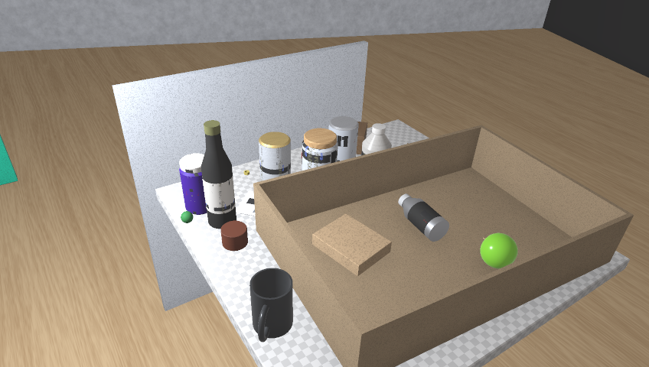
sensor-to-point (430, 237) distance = 0.96m
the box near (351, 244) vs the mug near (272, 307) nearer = the mug
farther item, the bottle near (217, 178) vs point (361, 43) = point (361, 43)
